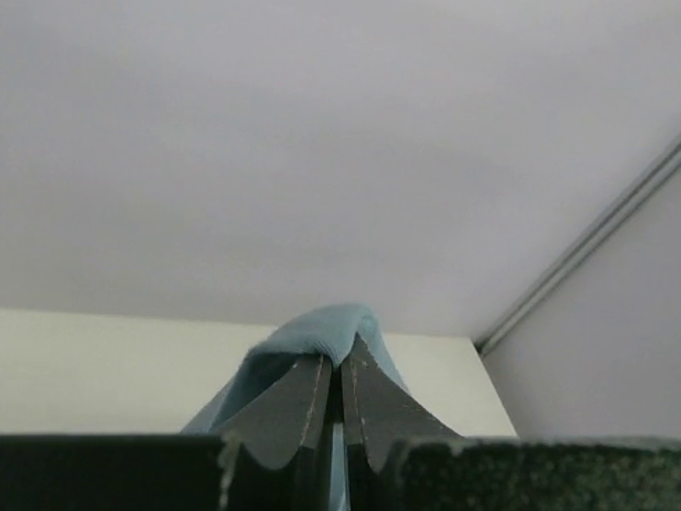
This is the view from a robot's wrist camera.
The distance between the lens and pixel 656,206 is 89.5 cm.
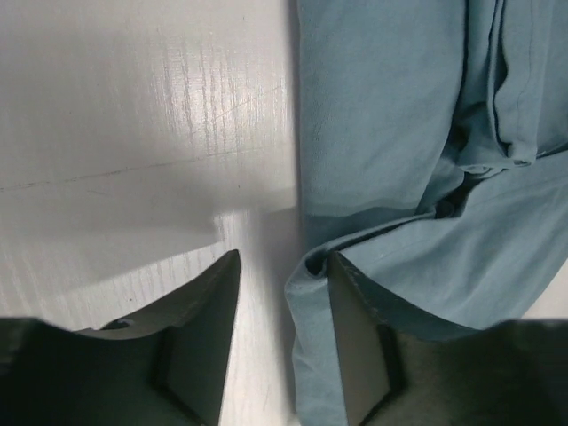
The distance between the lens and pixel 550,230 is 26.6 cm.
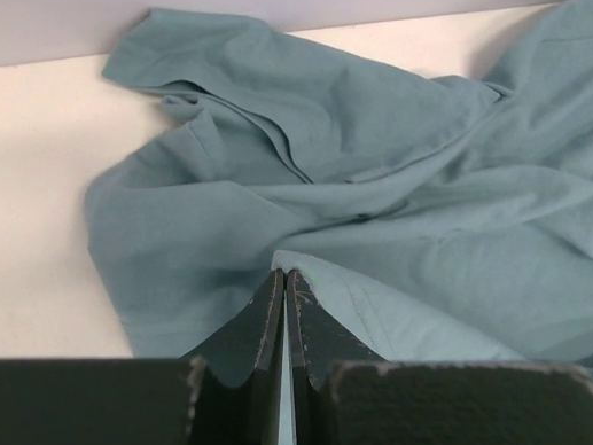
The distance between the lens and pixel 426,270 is 27.7 cm.
